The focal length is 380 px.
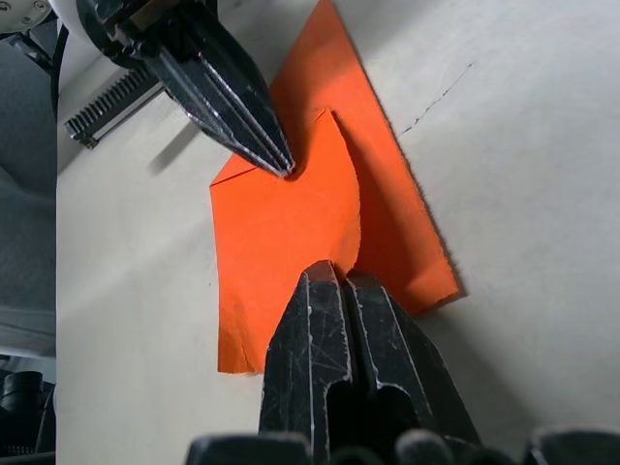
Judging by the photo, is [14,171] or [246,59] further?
[14,171]

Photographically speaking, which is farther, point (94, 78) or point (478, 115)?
point (94, 78)

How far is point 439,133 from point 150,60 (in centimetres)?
9.9

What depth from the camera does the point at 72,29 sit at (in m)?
0.136

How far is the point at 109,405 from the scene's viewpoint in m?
0.128

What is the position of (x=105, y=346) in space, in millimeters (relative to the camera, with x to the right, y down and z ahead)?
(-77, 43, 141)

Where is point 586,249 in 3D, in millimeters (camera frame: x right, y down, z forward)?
(57, 4, 78)

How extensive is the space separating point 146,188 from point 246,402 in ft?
0.348

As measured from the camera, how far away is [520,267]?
8.3 centimetres

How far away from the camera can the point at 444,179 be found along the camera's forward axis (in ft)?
0.323

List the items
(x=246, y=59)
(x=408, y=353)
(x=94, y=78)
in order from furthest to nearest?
(x=94, y=78)
(x=246, y=59)
(x=408, y=353)

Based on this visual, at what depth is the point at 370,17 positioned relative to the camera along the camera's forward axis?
13.2 centimetres

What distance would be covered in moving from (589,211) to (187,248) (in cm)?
12.1

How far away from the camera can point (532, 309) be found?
0.079 m

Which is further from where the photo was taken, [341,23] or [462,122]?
[341,23]

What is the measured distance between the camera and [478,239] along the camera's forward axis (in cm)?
8.9

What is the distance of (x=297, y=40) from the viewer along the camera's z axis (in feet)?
0.490

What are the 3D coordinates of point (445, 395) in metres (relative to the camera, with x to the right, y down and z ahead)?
(0.021, 0.026, 0.060)

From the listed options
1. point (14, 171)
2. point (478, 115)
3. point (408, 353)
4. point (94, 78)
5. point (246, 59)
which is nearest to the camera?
point (408, 353)

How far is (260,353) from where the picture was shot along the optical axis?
0.108 m

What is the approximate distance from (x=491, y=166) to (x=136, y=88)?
0.550ft

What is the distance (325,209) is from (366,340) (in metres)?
0.055
